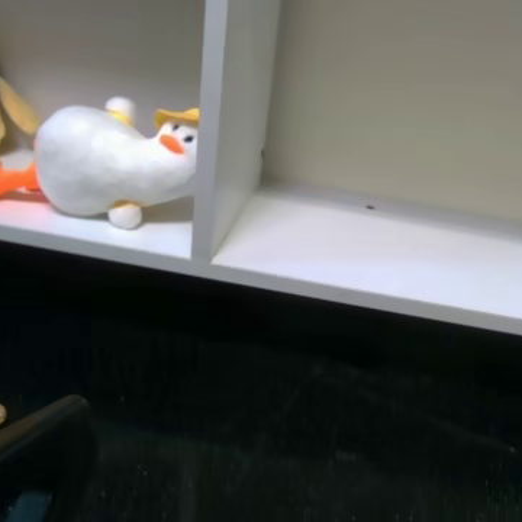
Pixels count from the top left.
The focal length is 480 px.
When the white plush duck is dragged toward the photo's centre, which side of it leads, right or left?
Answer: Right.
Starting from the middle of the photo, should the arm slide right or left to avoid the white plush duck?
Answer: Right.
